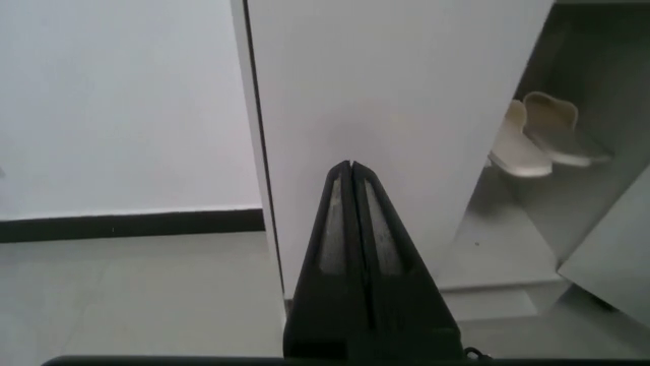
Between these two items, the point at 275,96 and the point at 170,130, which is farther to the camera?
the point at 170,130

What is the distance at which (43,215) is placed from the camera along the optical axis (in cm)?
73.4

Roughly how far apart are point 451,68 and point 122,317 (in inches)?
28.50

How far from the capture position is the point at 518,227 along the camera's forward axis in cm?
64.1

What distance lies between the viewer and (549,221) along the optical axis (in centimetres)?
59.8

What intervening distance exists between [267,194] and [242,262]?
1.434ft

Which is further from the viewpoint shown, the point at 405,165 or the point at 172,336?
the point at 172,336

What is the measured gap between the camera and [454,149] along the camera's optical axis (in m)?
0.351

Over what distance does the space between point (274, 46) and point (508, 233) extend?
57.1cm

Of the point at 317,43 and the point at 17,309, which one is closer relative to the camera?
the point at 317,43

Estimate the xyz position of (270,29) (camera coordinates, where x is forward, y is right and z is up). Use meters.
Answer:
(0.252, -0.041, 0.119)

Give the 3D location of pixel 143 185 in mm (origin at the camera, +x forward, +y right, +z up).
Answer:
(702, -382, 3)

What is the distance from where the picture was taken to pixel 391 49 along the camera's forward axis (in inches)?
10.76

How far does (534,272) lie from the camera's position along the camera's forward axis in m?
0.571

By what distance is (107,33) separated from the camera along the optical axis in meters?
0.507

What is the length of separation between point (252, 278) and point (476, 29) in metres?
0.617

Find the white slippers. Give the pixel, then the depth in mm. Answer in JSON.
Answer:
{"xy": [533, 137], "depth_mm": 475}

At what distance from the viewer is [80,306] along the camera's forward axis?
67.0 centimetres
